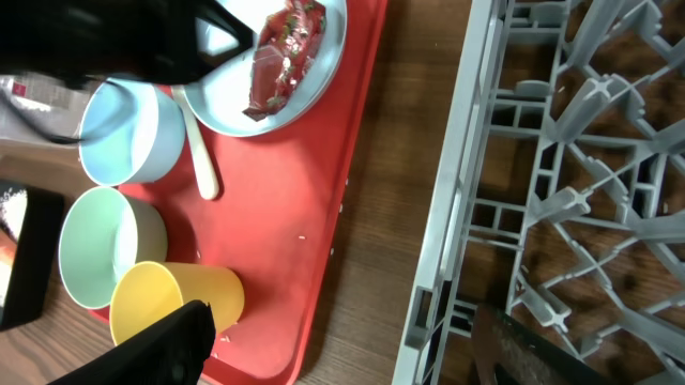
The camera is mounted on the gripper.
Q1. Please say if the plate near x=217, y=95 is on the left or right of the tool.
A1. Left.

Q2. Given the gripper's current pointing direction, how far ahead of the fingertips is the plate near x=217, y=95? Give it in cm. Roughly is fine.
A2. 29 cm.

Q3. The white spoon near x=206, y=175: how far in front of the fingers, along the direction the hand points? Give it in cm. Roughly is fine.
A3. 24 cm.

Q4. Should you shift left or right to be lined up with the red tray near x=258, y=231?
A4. Left.

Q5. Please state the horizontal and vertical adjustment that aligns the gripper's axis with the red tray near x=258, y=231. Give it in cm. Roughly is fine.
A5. Left: 8 cm / down: 10 cm.

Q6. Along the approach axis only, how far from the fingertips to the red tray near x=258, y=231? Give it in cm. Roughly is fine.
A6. 20 cm.

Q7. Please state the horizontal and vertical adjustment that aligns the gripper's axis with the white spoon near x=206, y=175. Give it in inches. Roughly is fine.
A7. Left: 5 in / down: 2 in.

